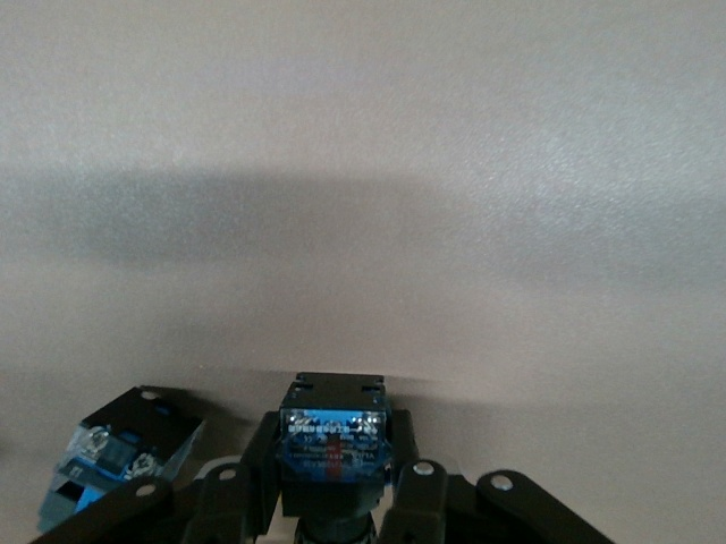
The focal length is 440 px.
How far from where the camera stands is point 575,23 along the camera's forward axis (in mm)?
137

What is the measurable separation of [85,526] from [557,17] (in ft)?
0.614

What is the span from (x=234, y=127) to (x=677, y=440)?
0.635 feet

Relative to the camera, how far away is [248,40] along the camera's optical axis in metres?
0.143

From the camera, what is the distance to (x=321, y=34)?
0.465 feet

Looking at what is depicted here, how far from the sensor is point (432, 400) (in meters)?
0.161

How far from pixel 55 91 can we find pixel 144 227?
0.178 feet

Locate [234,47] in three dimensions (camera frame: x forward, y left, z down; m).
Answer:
(0.144, 0.043, -0.075)

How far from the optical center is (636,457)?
16.1cm

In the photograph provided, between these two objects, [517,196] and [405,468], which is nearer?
[405,468]

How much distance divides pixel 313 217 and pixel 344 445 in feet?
0.248

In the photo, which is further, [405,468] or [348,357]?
[348,357]

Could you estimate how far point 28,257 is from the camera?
160mm

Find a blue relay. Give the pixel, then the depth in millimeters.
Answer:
[334, 433], 134 millimeters

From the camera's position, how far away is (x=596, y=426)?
16.0 cm

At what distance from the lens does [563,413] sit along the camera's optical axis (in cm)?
15.9

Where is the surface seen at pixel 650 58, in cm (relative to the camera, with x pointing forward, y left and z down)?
(13.8, -9.0, -6.8)

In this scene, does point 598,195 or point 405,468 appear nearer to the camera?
point 405,468
